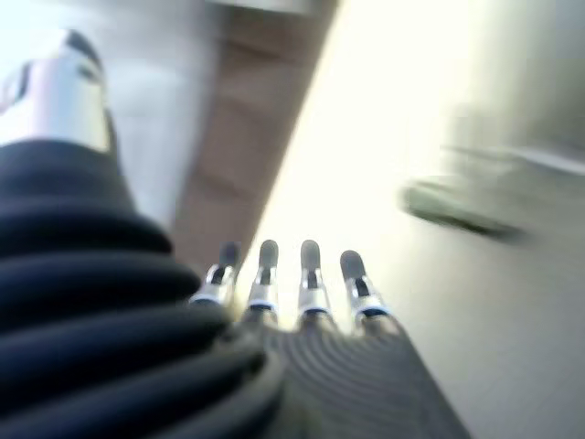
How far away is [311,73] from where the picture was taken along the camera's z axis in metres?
0.330

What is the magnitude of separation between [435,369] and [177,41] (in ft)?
1.998

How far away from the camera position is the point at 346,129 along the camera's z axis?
479 mm

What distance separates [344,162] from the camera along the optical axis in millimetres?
486

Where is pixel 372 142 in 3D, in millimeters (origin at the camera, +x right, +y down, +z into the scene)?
(175, -136, 470)

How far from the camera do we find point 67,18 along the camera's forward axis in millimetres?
283

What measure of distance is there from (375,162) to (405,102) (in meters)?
0.104

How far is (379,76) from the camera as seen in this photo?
45.8 centimetres

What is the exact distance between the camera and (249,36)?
1.131 feet

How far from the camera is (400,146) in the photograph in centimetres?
45.5

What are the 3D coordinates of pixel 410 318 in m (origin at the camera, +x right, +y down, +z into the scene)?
(0.231, 0.163, 0.449)

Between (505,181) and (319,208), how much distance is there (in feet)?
0.914

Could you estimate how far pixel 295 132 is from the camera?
35.0 centimetres

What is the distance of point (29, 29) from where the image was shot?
0.991 ft

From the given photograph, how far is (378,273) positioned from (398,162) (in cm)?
19.1

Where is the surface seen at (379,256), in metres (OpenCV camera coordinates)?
(0.188, 0.063, 0.471)

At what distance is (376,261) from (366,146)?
0.657ft
